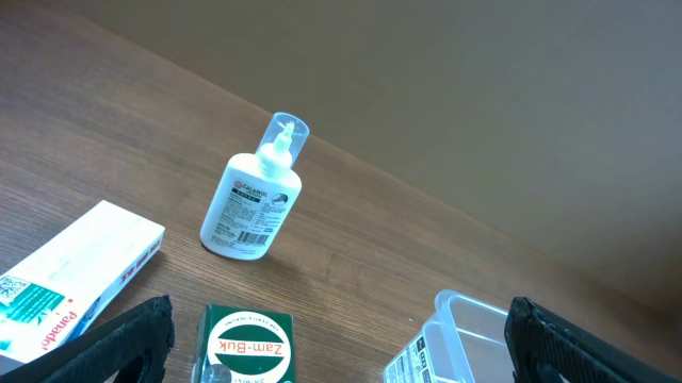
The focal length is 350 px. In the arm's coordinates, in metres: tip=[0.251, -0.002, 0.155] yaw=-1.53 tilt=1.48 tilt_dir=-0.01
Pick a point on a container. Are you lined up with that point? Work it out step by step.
Container: pixel (472, 338)
Where the gripper would land if it went straight down: below the image
Gap right in the image: about 0.163 m
Gap up in the image: about 0.100 m
Image right, in the arm's axes = (cos(yaw), sin(yaw)) = (cos(-1.53), sin(-1.53)) = (0.041, -0.999)
Image up, in the arm's axes = (-sin(yaw), cos(yaw)) = (0.999, 0.041)
Move = gap right * image right + gap up * image up = 0.163 * (0.041, -0.999) + 0.100 * (0.999, 0.041) = (0.107, -0.159) m
Goal = tip + move = (0.251, -0.002) + (0.107, -0.159) = (0.358, -0.161) m
Distance to move = sqrt(0.107^2 + (-0.159)^2) = 0.192 m
Lined up (within 0.02 m)? 0.192 >= 0.02, so no
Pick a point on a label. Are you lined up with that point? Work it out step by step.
Label: pixel (257, 207)
Where the gripper would land if it went straight down: below the image
Gap right in the image: about -0.020 m
Gap up in the image: about 0.168 m
Image right, in the arm's axes = (cos(yaw), sin(yaw)) = (cos(-1.53), sin(-1.53)) = (0.041, -0.999)
Image up, in the arm's axes = (-sin(yaw), cos(yaw)) = (0.999, 0.041)
Move = gap right * image right + gap up * image up = -0.020 * (0.041, -0.999) + 0.168 * (0.999, 0.041) = (0.167, 0.027) m
Goal = tip + move = (0.251, -0.002) + (0.167, 0.027) = (0.418, 0.025) m
Distance to move = sqrt(0.167^2 + 0.027^2) = 0.169 m
Lined up (within 0.02 m)? 0.169 >= 0.02, so no
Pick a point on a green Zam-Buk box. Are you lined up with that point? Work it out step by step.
Green Zam-Buk box: pixel (245, 336)
Where the gripper would land if it went straight down: below the image
Gap right in the image: about 0.005 m
Gap up in the image: about 0.083 m
Image right, in the arm's axes = (cos(yaw), sin(yaw)) = (cos(-1.53), sin(-1.53)) = (0.041, -0.999)
Image up, in the arm's axes = (-sin(yaw), cos(yaw)) = (0.999, 0.041)
Move = gap right * image right + gap up * image up = 0.005 * (0.041, -0.999) + 0.083 * (0.999, 0.041) = (0.083, -0.002) m
Goal = tip + move = (0.251, -0.002) + (0.083, -0.002) = (0.334, -0.004) m
Distance to move = sqrt(0.083^2 + (-0.002)^2) = 0.083 m
Lined up (within 0.02 m)? 0.083 >= 0.02, so no
